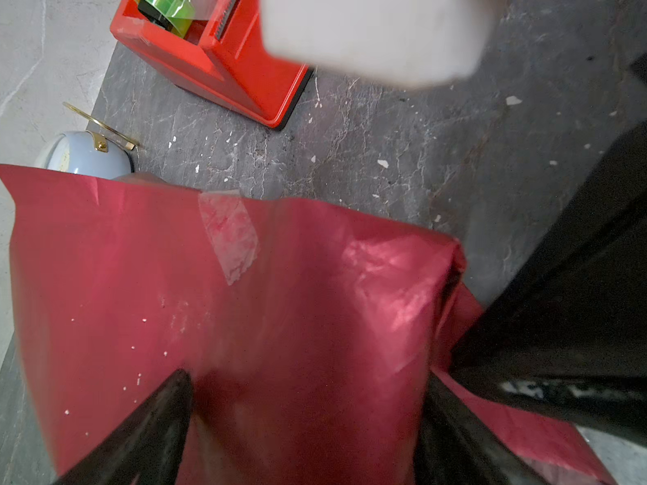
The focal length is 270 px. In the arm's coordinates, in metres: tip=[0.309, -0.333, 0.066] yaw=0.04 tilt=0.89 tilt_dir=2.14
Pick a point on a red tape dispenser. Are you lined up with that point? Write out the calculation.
Red tape dispenser: pixel (214, 55)
Going straight down, the gripper lands at: (356, 365)
Gap right in the picture ≈ -0.043 m
Gap up in the picture ≈ 0.148 m
Picture right, in the arm's axes = (cos(yaw), sin(yaw)) = (cos(0.04), sin(0.04)) = (0.999, 0.040)
Picture up, in the arm's axes = (-sin(yaw), cos(yaw)) = (-0.040, 0.999)
Move = gap right * picture right + gap up * picture up = -0.043 * (0.999, 0.040) + 0.148 * (-0.040, 0.999) = (-0.049, 0.146) m
Target = tip + move = (0.309, -0.333) + (-0.049, 0.146) = (0.260, -0.187) m
Distance to move = sqrt((-0.049)^2 + 0.146^2) = 0.154 m
Lined up (within 0.02 m)? 0.154 >= 0.02, so no
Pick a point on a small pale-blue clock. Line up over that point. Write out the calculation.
Small pale-blue clock: pixel (87, 156)
Going straight down, the gripper lands at: (356, 365)
Gap right in the picture ≈ -0.226 m
Gap up in the picture ≈ 0.155 m
Picture right, in the arm's axes = (cos(yaw), sin(yaw)) = (cos(0.04), sin(0.04)) = (0.999, 0.040)
Picture up, in the arm's axes = (-sin(yaw), cos(yaw)) = (-0.040, 0.999)
Move = gap right * picture right + gap up * picture up = -0.226 * (0.999, 0.040) + 0.155 * (-0.040, 0.999) = (-0.232, 0.146) m
Target = tip + move = (0.309, -0.333) + (-0.232, 0.146) = (0.077, -0.187) m
Distance to move = sqrt((-0.232)^2 + 0.146^2) = 0.274 m
Lined up before moving (within 0.02 m)? 0.274 >= 0.02, so no
